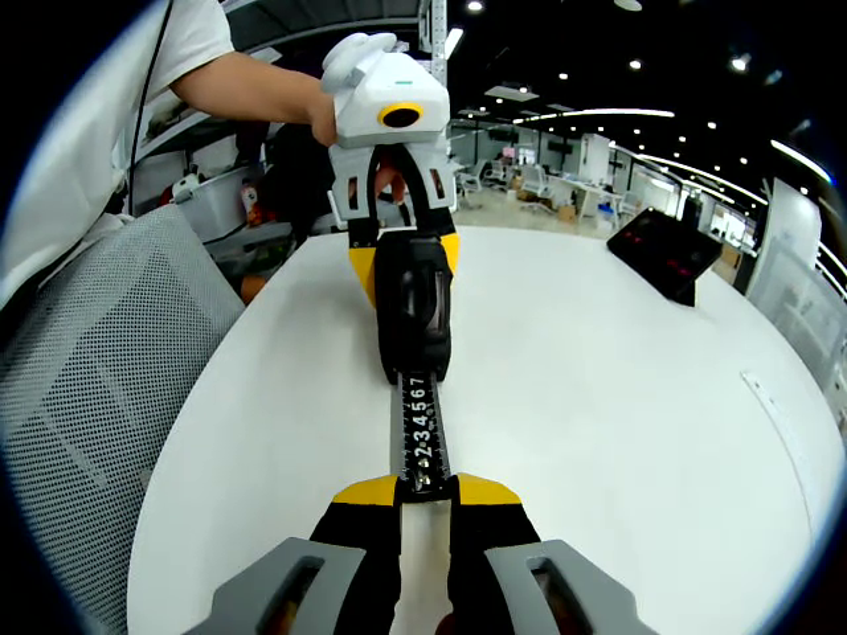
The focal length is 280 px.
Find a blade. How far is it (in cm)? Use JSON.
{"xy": [425, 446], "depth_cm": 13.0}
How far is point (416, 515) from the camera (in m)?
0.112
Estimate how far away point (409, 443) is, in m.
0.131
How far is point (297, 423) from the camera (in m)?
0.158
